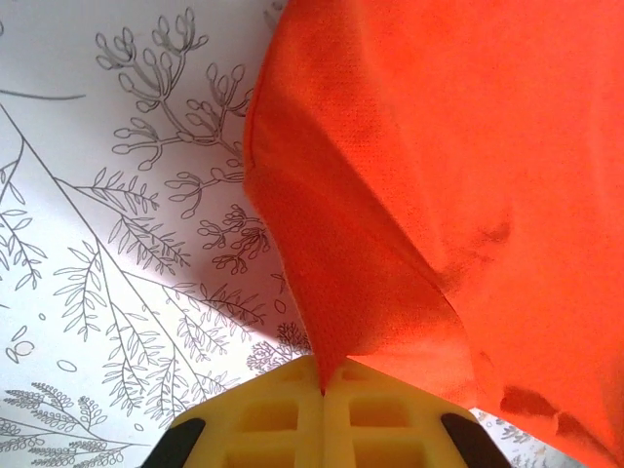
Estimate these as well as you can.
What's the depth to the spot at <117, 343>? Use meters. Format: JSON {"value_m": 0.153}
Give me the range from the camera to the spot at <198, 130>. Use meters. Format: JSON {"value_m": 0.138}
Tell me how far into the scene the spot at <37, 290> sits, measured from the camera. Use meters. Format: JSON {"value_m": 0.133}
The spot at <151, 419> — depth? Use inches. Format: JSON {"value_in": 6.8}
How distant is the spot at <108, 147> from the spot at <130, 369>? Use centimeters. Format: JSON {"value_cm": 9.3}
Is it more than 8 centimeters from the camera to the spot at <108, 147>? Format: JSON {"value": true}
